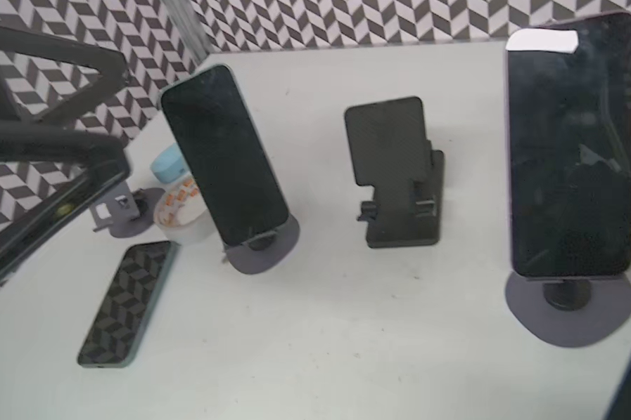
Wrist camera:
Is the dark phone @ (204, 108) narrow enough to fit between gripper fingers opened all the way to 100 millimetres? Yes or no?
yes
Can you tell me if the grey stand @ (570, 313) is right or left of the dark phone in this shot?
right
Should the dark phone go down or up in the frame in order to reach the grey stand @ (570, 313)?
down
